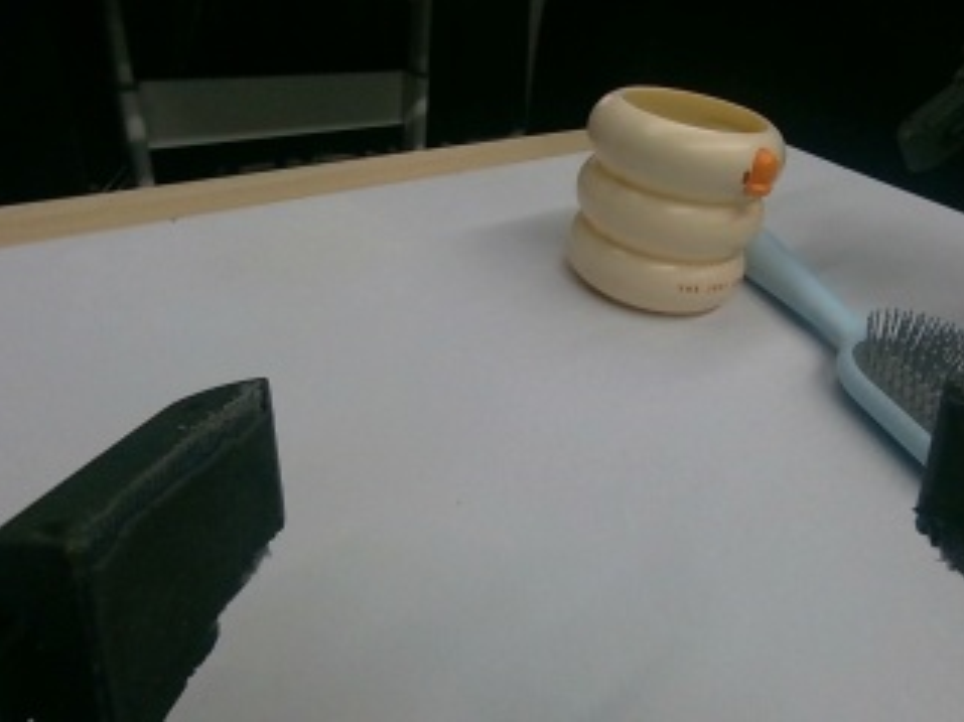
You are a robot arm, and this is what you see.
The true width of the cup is 9.4 cm.
